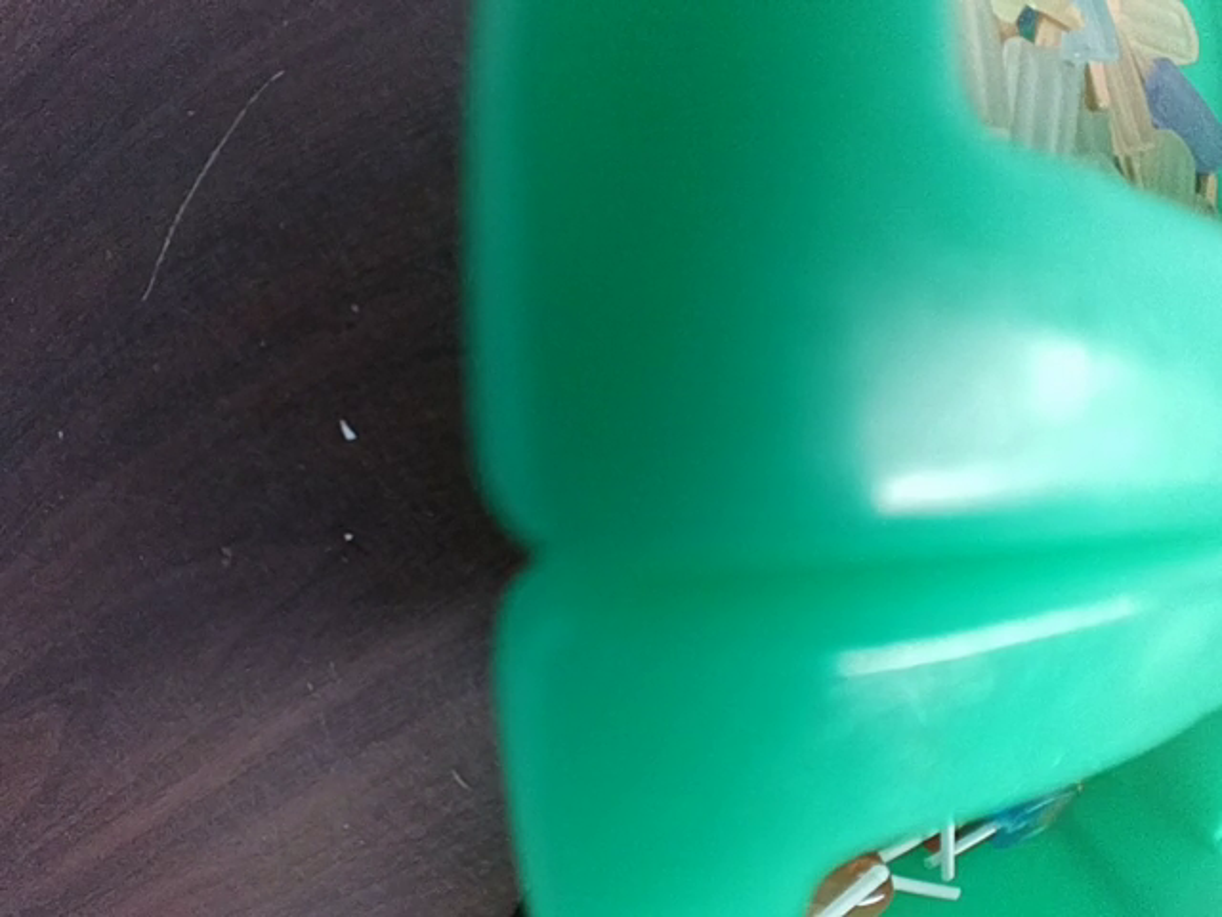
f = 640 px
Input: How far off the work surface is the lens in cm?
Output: 12.7 centimetres
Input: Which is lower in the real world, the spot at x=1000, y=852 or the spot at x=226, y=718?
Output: the spot at x=226, y=718
